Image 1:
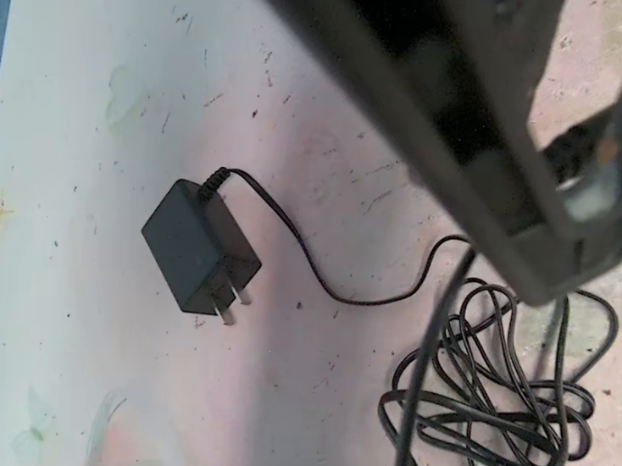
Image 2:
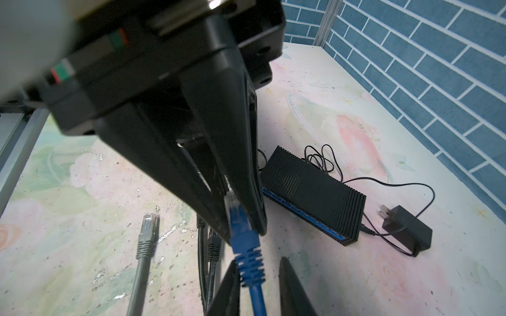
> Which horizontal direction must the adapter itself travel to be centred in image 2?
left
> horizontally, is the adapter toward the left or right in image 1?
left
